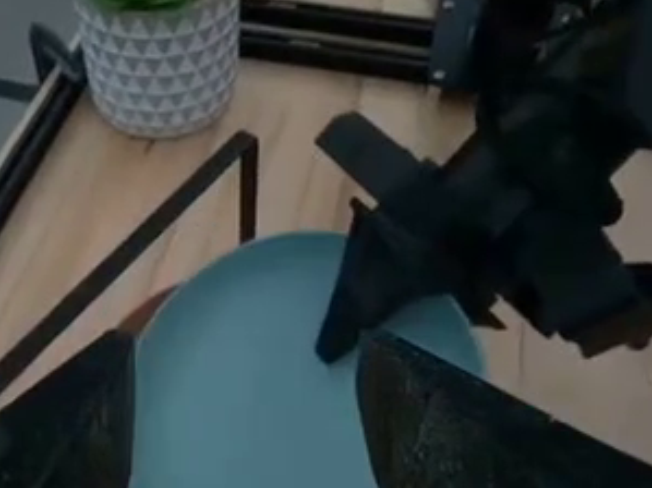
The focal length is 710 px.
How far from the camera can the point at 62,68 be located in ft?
1.969

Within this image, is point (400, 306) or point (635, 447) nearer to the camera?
point (400, 306)

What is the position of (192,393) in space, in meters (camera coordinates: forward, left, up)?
(0.354, 0.068, -0.076)

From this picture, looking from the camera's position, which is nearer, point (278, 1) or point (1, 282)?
point (1, 282)

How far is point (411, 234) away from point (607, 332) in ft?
0.282

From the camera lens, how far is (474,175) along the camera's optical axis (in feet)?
1.047

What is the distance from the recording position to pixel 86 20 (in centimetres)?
51.1

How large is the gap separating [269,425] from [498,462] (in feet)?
0.953

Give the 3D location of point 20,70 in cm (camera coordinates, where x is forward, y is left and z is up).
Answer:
(185.2, 84.7, 48.6)

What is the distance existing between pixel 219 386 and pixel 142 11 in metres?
0.284

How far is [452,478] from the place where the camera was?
8.0 centimetres

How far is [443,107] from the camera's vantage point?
64.0 cm

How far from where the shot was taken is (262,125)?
0.607 m

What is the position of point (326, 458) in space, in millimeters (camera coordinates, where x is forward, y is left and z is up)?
(342, 1, -102)

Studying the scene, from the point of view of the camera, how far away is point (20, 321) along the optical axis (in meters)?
0.460

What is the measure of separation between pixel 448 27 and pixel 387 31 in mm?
54

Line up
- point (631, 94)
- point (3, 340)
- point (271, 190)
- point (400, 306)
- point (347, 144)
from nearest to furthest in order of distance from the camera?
point (631, 94) < point (347, 144) < point (400, 306) < point (3, 340) < point (271, 190)

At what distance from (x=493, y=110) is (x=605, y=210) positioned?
0.063 meters

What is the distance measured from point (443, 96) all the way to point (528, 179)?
0.353 m

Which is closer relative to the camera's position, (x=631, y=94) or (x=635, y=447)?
(x=631, y=94)

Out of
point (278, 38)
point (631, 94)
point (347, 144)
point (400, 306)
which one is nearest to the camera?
point (631, 94)

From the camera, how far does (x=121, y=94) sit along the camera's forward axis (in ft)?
1.804

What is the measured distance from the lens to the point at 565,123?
0.305m
